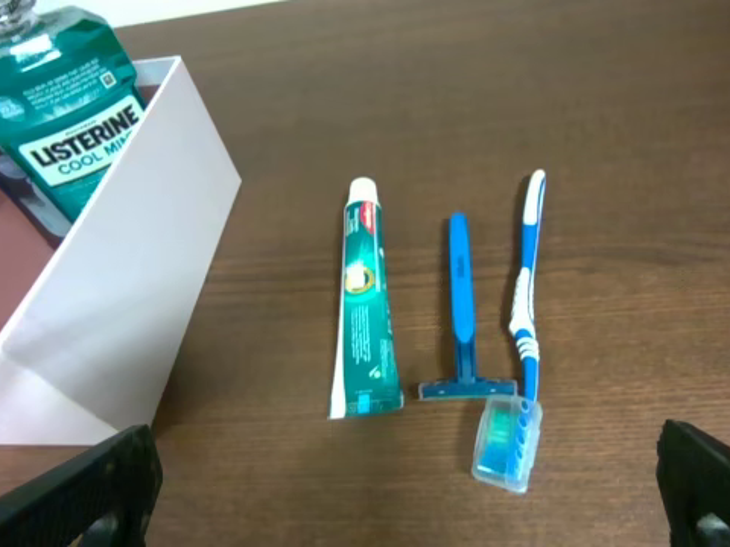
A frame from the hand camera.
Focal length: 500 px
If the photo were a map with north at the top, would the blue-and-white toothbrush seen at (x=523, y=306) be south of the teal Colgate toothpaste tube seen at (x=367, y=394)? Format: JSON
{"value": "no"}
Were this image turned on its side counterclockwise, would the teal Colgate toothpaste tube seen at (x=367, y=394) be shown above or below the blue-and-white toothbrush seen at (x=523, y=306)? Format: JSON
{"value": "below"}
